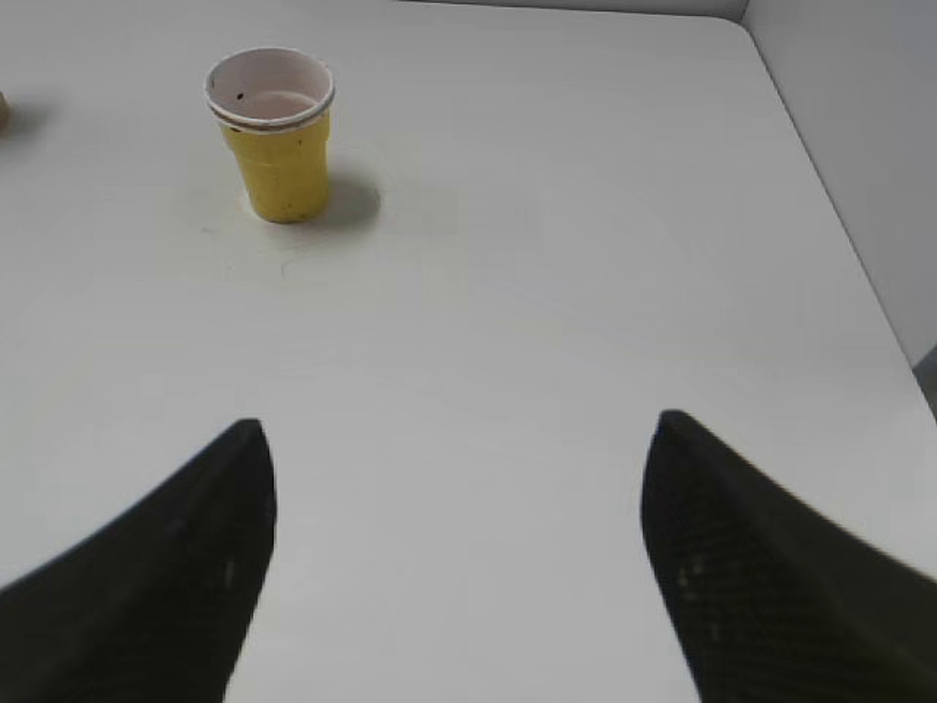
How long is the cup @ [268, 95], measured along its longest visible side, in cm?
around 9.8 cm

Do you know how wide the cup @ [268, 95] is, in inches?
around 2.2 in

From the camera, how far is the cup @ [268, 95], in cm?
around 43.1 cm

